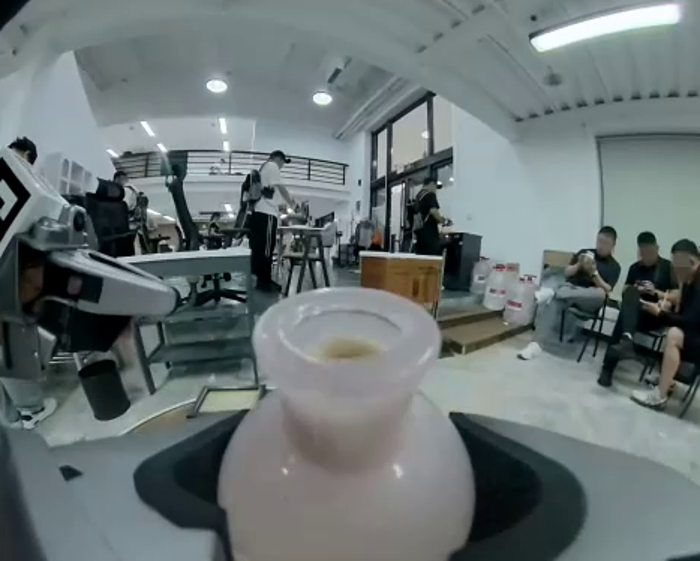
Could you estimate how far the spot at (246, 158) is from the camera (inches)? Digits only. 258.2
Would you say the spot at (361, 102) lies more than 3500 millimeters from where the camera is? Yes.
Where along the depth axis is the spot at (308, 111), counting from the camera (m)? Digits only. 6.350
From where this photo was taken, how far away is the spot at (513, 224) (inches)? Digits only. 112.4
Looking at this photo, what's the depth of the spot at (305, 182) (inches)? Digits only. 273.5
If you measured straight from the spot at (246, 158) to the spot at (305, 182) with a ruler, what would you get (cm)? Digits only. 209.4
